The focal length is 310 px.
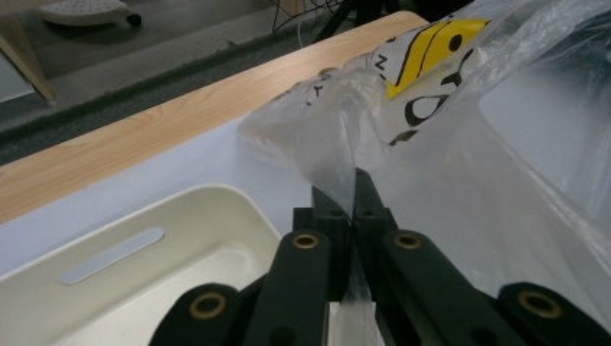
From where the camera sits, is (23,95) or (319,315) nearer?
(319,315)

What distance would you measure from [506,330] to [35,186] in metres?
0.439

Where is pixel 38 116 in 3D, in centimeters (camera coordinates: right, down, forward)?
(-99.4, -21.2, 115.1)

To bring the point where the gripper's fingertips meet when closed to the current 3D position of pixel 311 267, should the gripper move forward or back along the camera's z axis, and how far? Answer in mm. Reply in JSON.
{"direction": "back", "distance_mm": 49}

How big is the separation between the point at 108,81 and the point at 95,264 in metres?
1.305

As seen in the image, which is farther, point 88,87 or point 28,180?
point 88,87

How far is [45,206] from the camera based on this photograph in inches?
12.12

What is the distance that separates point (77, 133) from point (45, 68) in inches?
16.75

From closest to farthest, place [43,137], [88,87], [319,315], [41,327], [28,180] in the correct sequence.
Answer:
[319,315] → [41,327] → [28,180] → [43,137] → [88,87]

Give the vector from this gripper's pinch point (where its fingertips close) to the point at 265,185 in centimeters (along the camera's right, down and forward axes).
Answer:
(-5.3, 0.6, 22.3)

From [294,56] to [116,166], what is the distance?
299 millimetres

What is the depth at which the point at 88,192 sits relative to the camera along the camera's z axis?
1.051 feet

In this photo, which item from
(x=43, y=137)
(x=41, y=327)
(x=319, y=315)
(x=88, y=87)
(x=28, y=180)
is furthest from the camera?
(x=88, y=87)

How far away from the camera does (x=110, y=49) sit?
1.378 m

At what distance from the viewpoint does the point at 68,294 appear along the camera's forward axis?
0.220m

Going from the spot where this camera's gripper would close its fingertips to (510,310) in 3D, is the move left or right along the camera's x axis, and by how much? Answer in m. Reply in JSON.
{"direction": "right", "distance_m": 0.027}

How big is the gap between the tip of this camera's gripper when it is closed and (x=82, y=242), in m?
0.177

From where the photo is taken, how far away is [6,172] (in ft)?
1.145

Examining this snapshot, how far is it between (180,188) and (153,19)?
1543mm

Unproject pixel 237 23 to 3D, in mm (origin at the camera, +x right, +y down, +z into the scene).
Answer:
(-339, -735, 1532)

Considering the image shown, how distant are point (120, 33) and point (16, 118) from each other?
58.0 cm

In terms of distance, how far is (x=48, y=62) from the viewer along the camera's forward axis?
4.303 feet

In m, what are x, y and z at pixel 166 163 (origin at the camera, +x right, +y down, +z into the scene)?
(-0.154, -0.011, 0.344)

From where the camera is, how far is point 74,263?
0.668ft

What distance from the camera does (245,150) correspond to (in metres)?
0.361

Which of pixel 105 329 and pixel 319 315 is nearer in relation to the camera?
pixel 319 315

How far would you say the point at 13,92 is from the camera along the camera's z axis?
3.598ft
